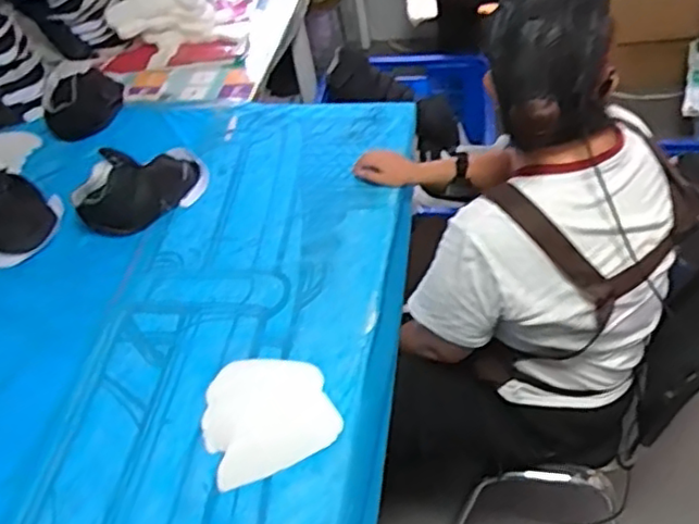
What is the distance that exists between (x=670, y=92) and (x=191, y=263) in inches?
79.97

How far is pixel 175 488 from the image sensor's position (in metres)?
1.03

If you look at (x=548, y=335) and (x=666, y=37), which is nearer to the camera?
(x=548, y=335)

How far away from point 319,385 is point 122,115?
961 millimetres

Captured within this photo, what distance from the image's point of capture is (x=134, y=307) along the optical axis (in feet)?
4.21

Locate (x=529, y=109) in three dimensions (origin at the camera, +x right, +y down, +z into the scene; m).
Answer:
(0.238, -0.202, 0.889)

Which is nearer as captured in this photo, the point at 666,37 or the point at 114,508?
the point at 114,508

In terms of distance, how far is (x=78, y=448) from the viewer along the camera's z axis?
1.11 meters

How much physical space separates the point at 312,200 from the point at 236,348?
0.38 m

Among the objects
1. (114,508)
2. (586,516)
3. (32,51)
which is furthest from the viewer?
(32,51)

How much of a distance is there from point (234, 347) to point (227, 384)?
81 mm

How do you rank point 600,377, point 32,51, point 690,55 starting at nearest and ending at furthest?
point 600,377
point 32,51
point 690,55

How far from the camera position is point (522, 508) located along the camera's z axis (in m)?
1.61

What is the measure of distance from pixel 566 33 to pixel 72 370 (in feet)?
3.19

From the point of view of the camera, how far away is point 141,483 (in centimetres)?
104.3

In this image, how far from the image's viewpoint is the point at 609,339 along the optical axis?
3.526 feet

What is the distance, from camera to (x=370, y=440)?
1033mm

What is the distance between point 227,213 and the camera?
4.652ft

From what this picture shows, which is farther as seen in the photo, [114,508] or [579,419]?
[579,419]

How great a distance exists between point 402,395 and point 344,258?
10.78 inches

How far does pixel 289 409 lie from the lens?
1080 mm

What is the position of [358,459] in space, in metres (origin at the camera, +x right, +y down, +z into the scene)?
(0.013, 0.290, 1.007)

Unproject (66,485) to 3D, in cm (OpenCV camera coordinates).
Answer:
(-43.1, 34.2, 107.3)
